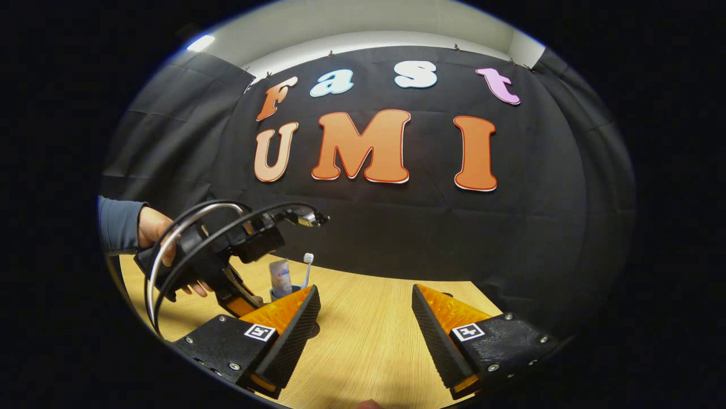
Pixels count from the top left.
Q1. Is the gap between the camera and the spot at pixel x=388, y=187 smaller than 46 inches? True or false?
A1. true

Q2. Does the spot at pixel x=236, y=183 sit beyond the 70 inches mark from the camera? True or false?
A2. false

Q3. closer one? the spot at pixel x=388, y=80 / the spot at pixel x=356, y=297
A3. The spot at pixel x=356, y=297 is in front.

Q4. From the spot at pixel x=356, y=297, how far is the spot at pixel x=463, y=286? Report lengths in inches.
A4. About 13.6 inches, straight-line.

